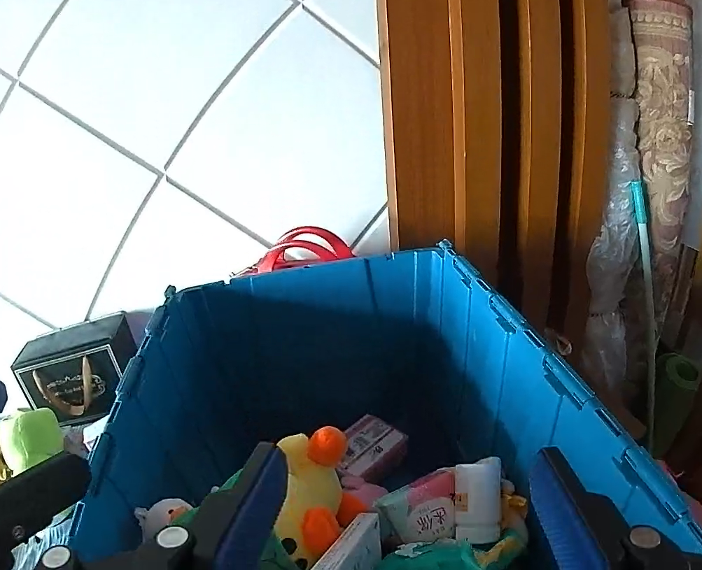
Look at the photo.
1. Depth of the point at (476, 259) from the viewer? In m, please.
0.847 meters
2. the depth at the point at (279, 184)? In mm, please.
844 millimeters
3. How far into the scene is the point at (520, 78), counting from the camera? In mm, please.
743 millimeters
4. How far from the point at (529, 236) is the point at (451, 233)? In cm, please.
17.3 centimeters
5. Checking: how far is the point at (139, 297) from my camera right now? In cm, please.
85.4 centimeters
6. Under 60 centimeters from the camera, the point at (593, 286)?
no
